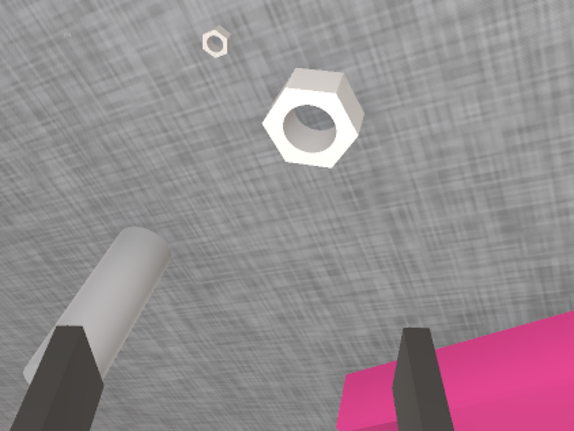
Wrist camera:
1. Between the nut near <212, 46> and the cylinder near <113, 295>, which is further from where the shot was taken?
The cylinder.
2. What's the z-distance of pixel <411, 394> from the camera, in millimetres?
94 millimetres.
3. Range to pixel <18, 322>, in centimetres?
38.3 centimetres.
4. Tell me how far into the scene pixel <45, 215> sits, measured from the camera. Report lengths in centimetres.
30.3 centimetres.
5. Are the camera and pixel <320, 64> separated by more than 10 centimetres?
Yes.
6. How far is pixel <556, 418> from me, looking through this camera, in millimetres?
304 millimetres.
